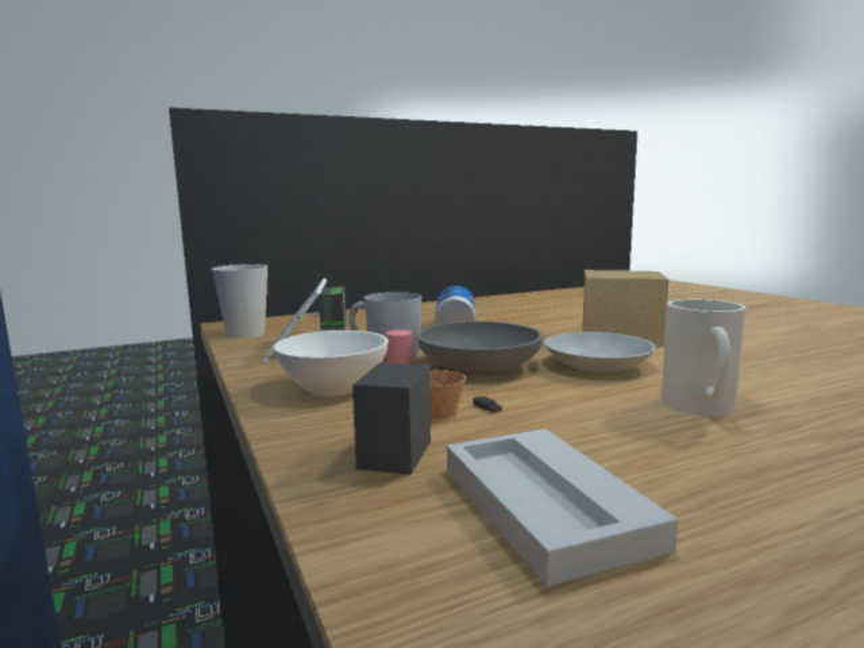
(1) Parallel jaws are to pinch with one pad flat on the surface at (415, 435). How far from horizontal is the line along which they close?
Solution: about 0 deg
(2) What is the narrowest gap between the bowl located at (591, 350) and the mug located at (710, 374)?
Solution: about 5 centimeters
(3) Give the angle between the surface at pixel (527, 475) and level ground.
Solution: about 0 deg
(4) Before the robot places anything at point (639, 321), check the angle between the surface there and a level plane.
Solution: about 90 deg
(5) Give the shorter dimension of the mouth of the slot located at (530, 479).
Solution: about 4 centimeters
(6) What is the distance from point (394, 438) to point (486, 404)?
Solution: about 16 centimeters
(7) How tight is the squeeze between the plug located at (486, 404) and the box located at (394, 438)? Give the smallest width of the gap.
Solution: about 9 centimeters
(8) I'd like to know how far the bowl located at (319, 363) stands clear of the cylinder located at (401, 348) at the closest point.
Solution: about 3 centimeters
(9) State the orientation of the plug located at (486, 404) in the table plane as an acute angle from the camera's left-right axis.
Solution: about 60 deg
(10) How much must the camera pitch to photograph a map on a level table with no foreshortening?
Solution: about 78 deg
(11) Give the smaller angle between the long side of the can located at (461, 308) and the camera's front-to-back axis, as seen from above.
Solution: about 3 deg
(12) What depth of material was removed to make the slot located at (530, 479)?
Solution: about 1 centimeter
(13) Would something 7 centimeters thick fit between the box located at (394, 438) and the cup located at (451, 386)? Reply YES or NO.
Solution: NO
